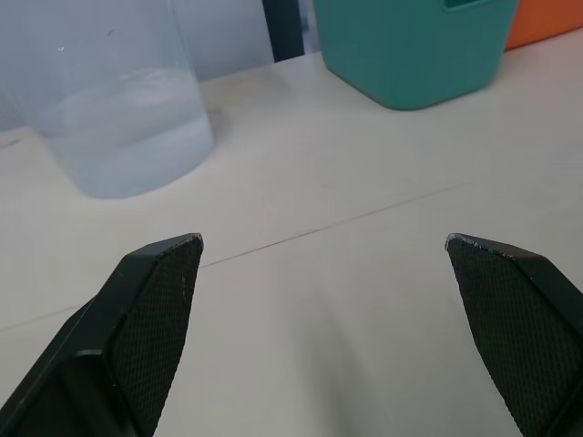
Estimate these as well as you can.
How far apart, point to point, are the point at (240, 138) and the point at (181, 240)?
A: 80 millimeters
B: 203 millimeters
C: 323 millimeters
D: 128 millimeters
C
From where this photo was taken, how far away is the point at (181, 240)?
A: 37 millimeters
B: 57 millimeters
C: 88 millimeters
C
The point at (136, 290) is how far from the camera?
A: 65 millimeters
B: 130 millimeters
A
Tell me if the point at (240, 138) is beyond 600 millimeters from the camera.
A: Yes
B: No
B
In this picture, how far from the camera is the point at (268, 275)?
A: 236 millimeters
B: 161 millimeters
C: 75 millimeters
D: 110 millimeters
A
